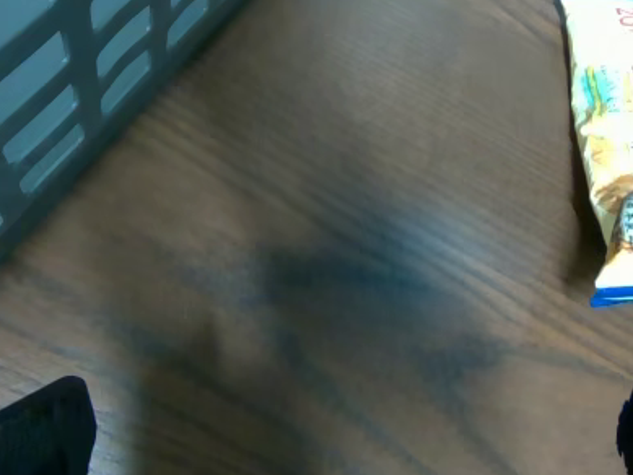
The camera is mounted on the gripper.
Question: camera to point (x=552, y=435) distance pls
(A) 0.319 metres
(B) 0.101 metres
(C) 0.217 metres
(D) 0.148 metres
Answer: (C) 0.217 metres

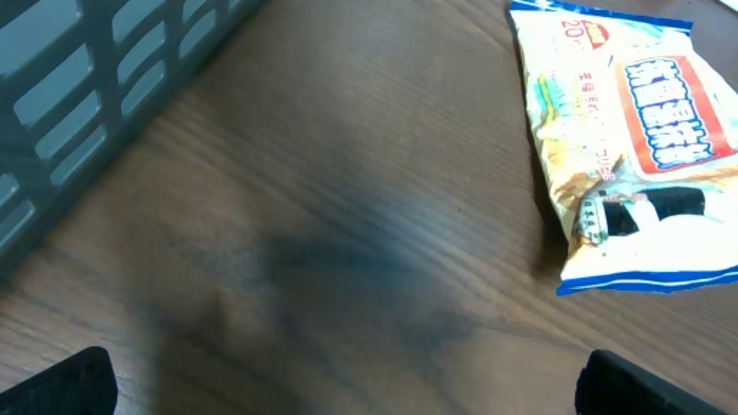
Question: camera to the snack bag at (x=655, y=140) distance pls
(A) 0.434 metres
(B) 0.254 metres
(C) 0.739 metres
Answer: (B) 0.254 metres

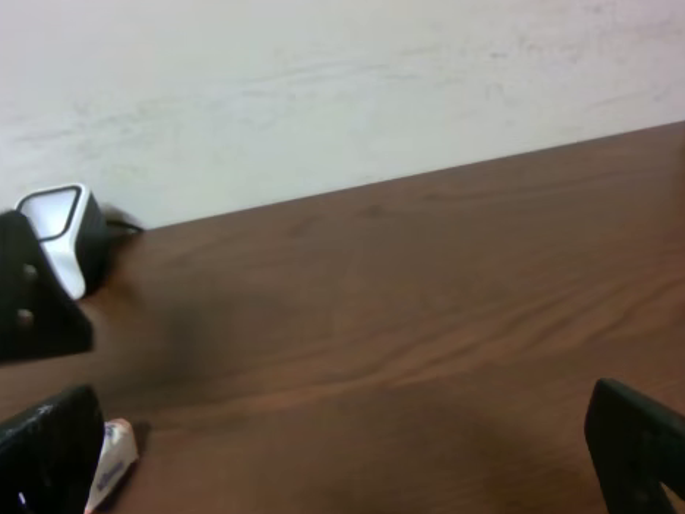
Question: camera to the packet at (x=117, y=444) distance pls
(A) 0.174 metres
(B) 0.456 metres
(C) 0.282 metres
Answer: (C) 0.282 metres

